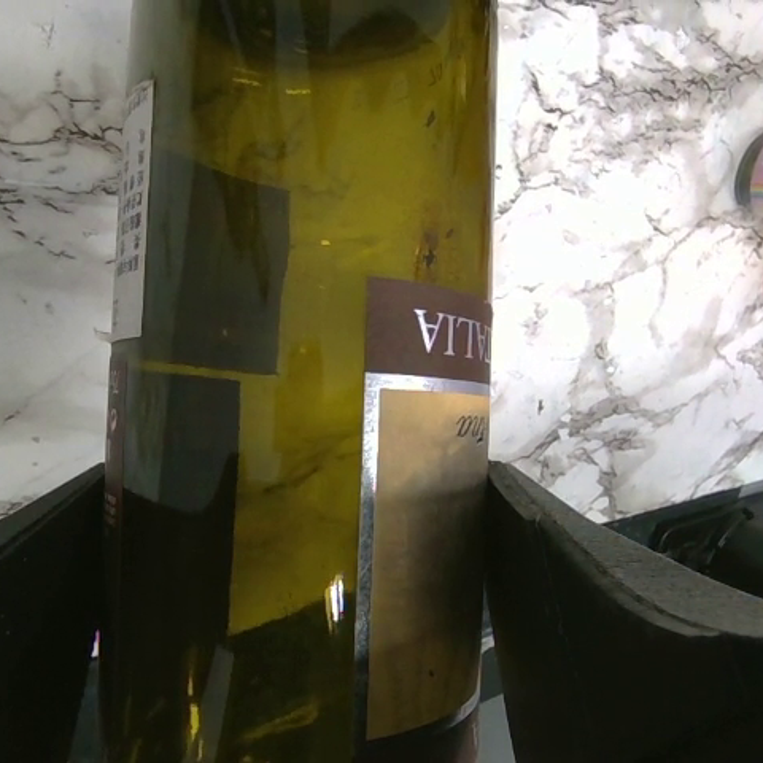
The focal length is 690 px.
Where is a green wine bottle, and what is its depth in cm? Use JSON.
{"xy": [299, 412], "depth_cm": 10.5}
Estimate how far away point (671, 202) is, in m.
0.353
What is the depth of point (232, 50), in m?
0.107
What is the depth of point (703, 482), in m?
0.502
